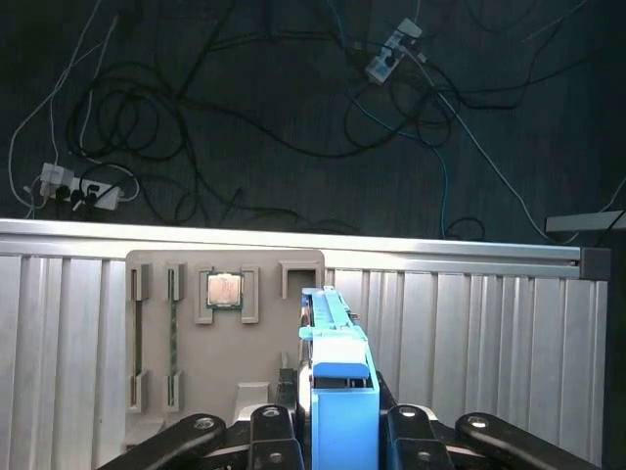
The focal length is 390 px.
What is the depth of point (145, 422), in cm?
39.4
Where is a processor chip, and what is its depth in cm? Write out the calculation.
Location: (225, 284)
Opposite edges: (206, 290), (241, 290)
Apparent size = 241 - 206 = 35 px
Physical size ≈ 3.5 cm
Depth = focal length * physical size / apparent size = 390 * 3.5 / 35 = 39.0 cm
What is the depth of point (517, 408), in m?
0.446
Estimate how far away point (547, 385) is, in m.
0.451
